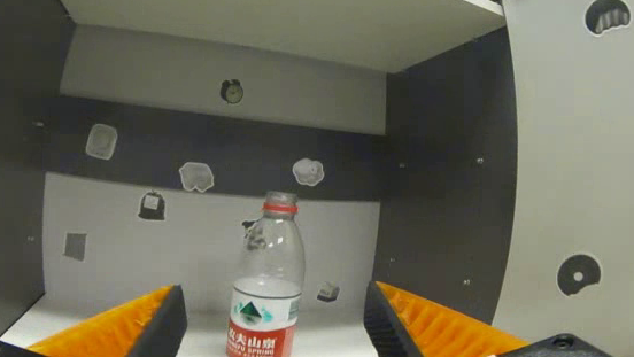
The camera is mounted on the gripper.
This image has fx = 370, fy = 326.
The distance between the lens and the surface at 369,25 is 38 cm.
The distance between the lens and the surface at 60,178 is 40 cm.
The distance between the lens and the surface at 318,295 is 56 cm.
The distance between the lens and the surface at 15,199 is 30 cm.
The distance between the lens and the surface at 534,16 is 29 cm.
